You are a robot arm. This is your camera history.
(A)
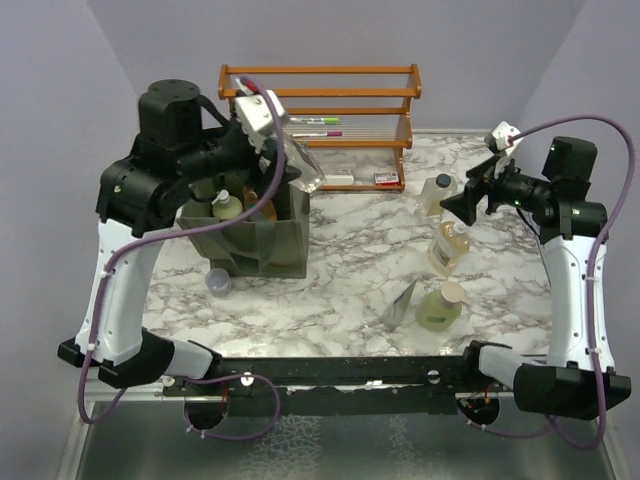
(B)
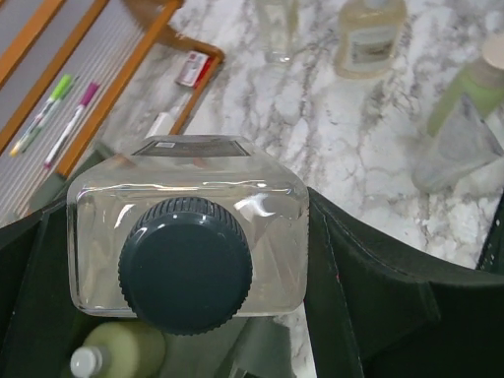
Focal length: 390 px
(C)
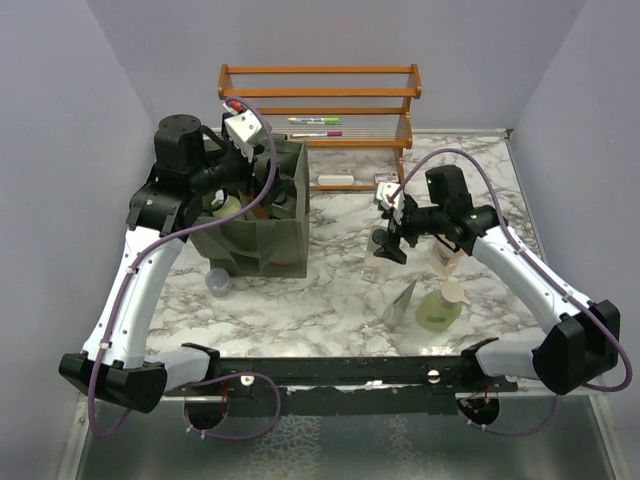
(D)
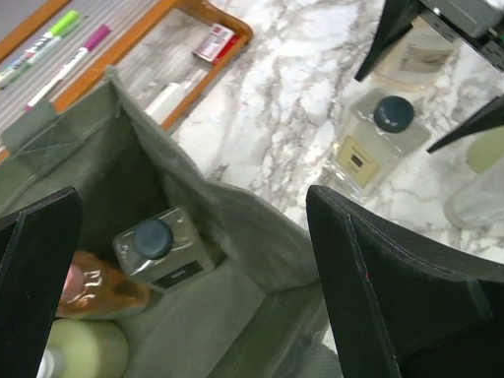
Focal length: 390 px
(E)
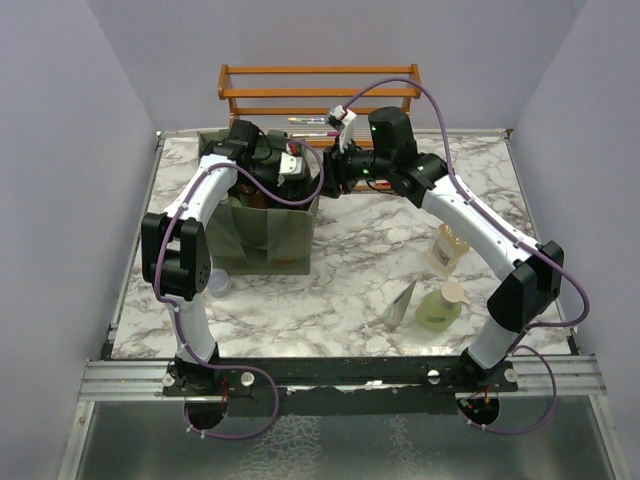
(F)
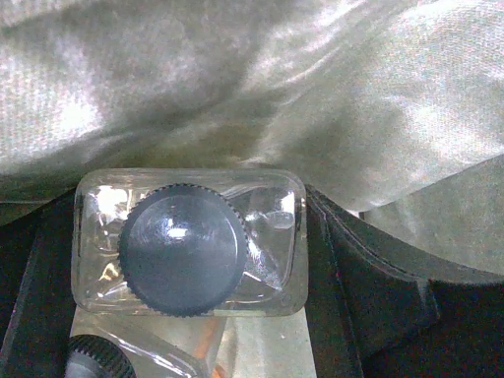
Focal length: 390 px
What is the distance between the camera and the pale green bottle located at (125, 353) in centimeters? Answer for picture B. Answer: 45.3 cm
